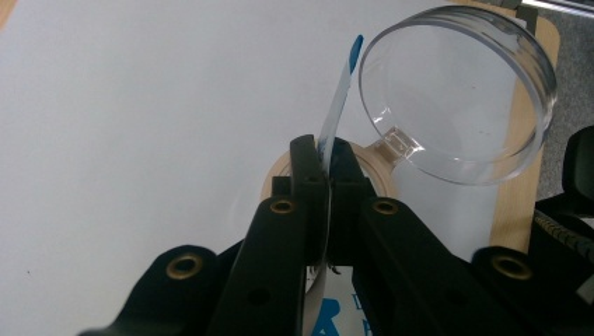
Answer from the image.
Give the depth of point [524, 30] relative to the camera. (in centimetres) 9.9 centimetres
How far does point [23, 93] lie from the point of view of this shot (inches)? 11.5 inches
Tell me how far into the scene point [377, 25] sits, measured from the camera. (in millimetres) 304 millimetres
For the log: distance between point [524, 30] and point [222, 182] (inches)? 9.1 inches
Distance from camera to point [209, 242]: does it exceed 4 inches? Yes
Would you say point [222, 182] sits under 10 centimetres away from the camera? No
